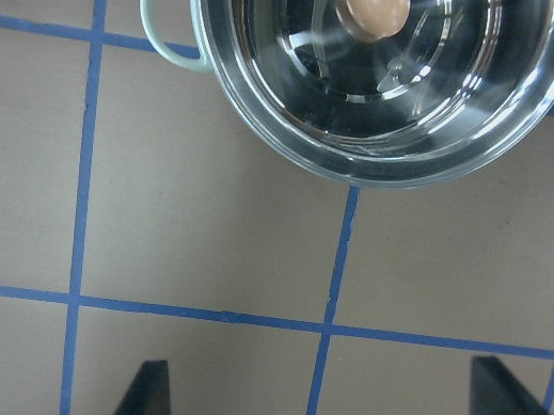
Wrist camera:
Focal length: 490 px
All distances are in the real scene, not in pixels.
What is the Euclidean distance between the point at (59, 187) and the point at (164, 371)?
33.7 centimetres.
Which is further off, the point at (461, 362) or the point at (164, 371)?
The point at (461, 362).
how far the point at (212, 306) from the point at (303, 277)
9.0 centimetres.
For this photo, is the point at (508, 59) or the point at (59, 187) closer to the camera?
The point at (508, 59).
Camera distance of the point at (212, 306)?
47.0 centimetres.
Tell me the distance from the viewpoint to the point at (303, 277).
46.7 centimetres.
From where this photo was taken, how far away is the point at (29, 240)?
44.5 centimetres.
